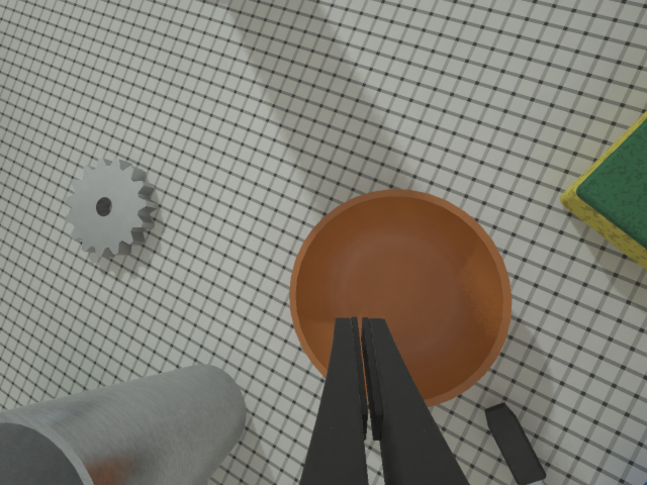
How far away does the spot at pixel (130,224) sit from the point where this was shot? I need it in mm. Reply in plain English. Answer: The spot at pixel (130,224) sits 212 millimetres from the camera.
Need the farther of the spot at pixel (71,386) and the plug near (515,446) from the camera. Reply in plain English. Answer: Given the spot at pixel (71,386) and the plug near (515,446), the farther one from the lens is the spot at pixel (71,386).
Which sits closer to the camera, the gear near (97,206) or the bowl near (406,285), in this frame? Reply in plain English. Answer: Checking the gear near (97,206) against the bowl near (406,285), the one with less depth is the bowl.
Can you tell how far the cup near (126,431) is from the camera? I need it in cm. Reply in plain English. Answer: The depth of the cup near (126,431) is 12.3 centimetres.
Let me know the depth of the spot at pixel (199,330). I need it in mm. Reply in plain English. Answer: The range from the camera to the spot at pixel (199,330) is 208 millimetres.
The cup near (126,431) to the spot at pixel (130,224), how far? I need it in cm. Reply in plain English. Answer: A string stretched from the cup near (126,431) to the spot at pixel (130,224) would measure 12.3 centimetres.
